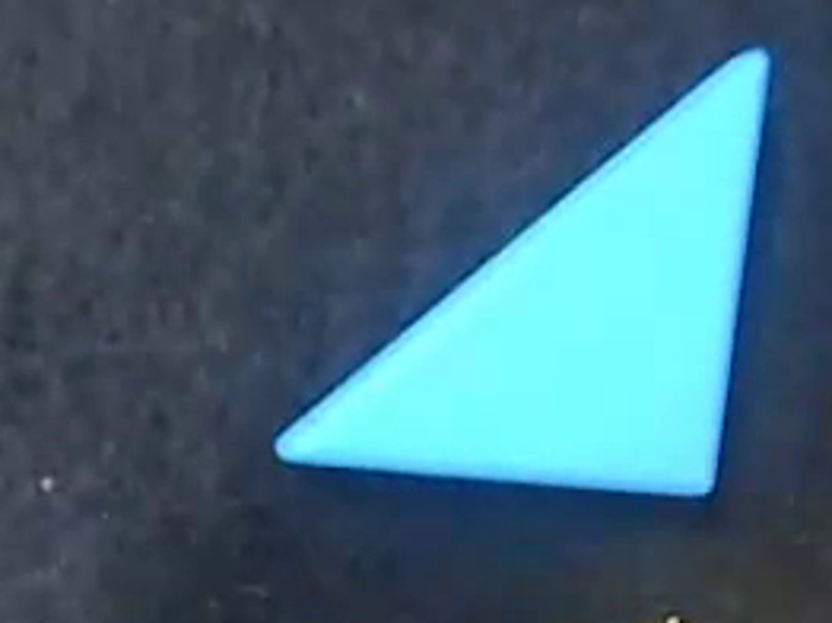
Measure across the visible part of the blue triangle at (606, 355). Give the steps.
Actual span ≈ 2.9 cm
Edges: (511, 241), (715, 485)
Span in pixels = √((715 − 511)² + (485 − 241)²) = 318 px
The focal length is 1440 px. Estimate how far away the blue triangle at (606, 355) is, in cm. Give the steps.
Depth = focal length × actual span / span in pixels = 1440 × 2.9 / 318 = 13.1 cm
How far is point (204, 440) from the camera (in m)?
0.135
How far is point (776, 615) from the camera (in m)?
0.136
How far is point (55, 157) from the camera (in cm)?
13.2
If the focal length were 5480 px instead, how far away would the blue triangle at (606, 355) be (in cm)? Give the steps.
Depth = focal length × actual span / span in pixels = 5480 × 2.9 / 318 = 50.0 cm
